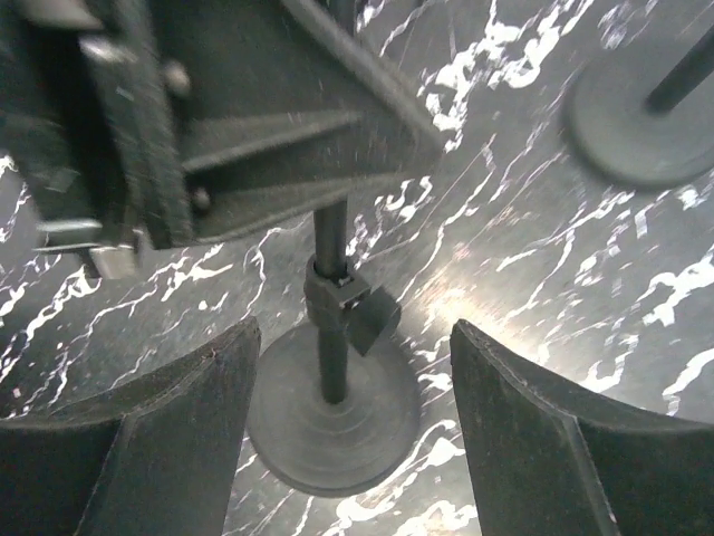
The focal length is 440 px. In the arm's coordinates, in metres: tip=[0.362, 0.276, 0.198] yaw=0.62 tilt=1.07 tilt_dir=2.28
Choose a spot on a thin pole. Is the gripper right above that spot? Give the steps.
Thin pole: pixel (330, 357)
Going straight down, the gripper lands at: (361, 334)
Error right in the image ≈ -0.024 m
Error up in the image ≈ -0.009 m
Image right, in the arm's axes = (cos(yaw), sin(yaw)) = (cos(0.62), sin(0.62)) = (0.814, 0.581)
Image up, in the arm's axes = (-sin(yaw), cos(yaw)) = (-0.581, 0.814)
Move = error right × image right + error up × image up = -0.024 × (0.814, 0.581) + (-0.009) × (-0.581, 0.814) = (-0.014, -0.021) m
Target = tip + move = (0.362, 0.276) + (-0.014, -0.021) = (0.348, 0.255) m
Distance to move = √((-0.014)² + (-0.021)²) = 0.025 m
Lined up (within 0.02 m)? 0.025 ≥ 0.02, so no
